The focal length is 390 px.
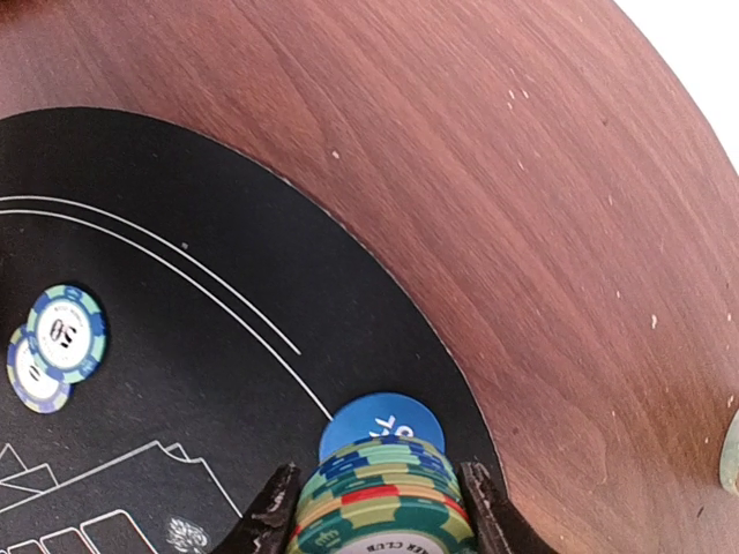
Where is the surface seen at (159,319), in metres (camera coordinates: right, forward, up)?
(-0.083, 0.136, -0.018)

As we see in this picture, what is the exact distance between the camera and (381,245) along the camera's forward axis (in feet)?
0.50

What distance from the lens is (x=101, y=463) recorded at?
0.12 m

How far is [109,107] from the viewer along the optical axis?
0.14m

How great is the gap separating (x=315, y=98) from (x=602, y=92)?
0.16m

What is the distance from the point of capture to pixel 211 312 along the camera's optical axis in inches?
5.48

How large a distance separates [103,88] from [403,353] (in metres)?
0.18

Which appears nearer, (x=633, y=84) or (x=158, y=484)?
(x=158, y=484)

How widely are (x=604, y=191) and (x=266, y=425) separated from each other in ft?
0.62

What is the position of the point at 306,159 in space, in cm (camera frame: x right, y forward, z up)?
(-2.7, 15.2, 4.6)

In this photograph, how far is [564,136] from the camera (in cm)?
17.2

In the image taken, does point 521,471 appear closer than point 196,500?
No

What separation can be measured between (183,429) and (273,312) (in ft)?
0.20

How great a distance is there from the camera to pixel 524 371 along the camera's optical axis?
0.16m

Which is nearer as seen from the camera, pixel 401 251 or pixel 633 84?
pixel 401 251

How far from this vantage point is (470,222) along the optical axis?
16.0 cm

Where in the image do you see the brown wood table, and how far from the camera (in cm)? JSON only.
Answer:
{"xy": [520, 173], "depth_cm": 16.6}

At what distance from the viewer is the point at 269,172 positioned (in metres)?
0.15
